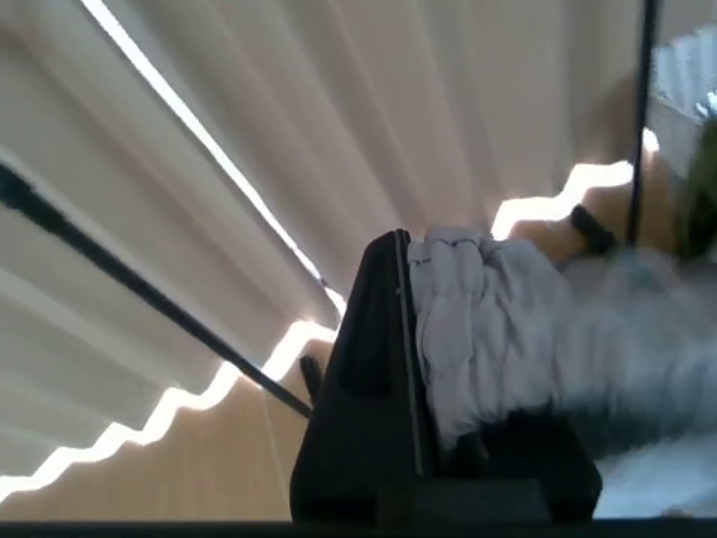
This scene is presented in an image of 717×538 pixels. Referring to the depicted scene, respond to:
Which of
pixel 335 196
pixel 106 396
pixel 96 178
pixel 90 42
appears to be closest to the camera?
pixel 90 42

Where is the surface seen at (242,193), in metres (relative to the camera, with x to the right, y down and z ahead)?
(-0.214, -0.141, 0.930)

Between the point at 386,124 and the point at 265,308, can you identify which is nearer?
the point at 386,124

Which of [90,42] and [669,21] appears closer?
[90,42]

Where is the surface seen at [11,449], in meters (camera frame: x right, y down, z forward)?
(-0.876, 0.456, 1.271)

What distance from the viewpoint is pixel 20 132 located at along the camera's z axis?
731mm

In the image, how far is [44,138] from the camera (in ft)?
2.473

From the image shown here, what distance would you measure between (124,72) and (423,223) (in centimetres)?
67.7

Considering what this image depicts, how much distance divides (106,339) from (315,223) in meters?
0.538

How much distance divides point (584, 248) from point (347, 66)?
2.315 ft

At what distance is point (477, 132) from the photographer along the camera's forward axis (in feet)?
3.299

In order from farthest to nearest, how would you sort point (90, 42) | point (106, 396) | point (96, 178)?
point (106, 396), point (96, 178), point (90, 42)

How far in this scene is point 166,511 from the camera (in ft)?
3.954

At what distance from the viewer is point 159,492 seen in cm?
125.0

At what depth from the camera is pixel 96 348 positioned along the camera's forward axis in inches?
45.24

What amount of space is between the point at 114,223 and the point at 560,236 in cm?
98.8

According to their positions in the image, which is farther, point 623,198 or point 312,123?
point 623,198

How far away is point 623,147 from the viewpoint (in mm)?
1154

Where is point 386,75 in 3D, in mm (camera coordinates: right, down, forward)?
(51, -342, 866)

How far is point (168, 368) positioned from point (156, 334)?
0.133 meters

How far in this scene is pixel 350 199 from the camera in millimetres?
1039

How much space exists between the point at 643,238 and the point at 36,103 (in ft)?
3.915

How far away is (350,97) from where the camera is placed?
87.1 centimetres
